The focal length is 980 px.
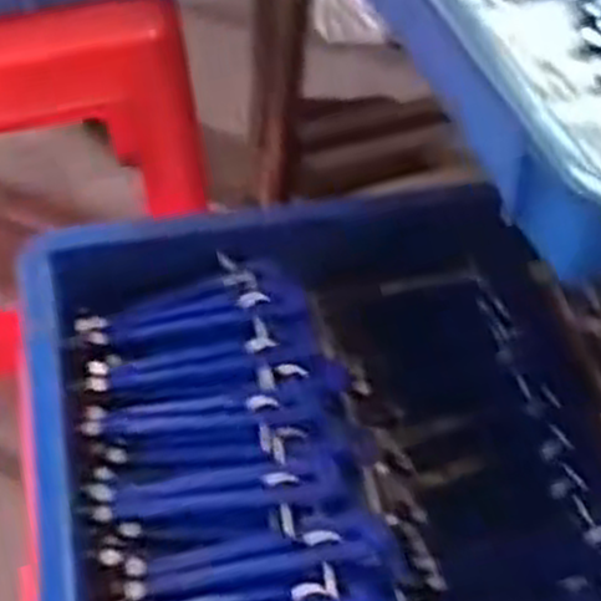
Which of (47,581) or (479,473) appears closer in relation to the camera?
(47,581)

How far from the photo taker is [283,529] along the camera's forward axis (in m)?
0.479

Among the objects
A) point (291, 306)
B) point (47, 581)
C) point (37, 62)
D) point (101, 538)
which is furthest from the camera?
point (37, 62)

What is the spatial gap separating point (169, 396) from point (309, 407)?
7.6cm

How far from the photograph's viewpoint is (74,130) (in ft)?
4.380

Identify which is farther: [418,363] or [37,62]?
[37,62]

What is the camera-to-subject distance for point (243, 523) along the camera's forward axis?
483 mm

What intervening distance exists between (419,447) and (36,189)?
91.0 centimetres

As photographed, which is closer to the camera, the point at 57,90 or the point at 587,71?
the point at 587,71

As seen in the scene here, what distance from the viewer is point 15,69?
31.73 inches

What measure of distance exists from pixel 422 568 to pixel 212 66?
2.481ft

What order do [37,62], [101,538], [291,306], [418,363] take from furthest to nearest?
[37,62] → [418,363] → [291,306] → [101,538]

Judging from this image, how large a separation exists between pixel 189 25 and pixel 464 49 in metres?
0.735

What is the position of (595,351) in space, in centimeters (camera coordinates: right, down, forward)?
(17.8, 2.8, 63.5)

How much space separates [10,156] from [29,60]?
54.3 cm

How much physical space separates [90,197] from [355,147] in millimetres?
477

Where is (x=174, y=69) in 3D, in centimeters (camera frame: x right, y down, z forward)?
(-11.1, -20.4, 84.5)

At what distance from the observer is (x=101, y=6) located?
0.812 meters

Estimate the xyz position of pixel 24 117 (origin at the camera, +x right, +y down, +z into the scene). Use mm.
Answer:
(-243, -159, 833)

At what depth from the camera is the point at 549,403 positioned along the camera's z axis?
1.953 feet

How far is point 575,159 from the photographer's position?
0.398 m

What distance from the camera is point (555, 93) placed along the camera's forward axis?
51.5cm

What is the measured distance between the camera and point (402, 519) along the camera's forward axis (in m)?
0.548
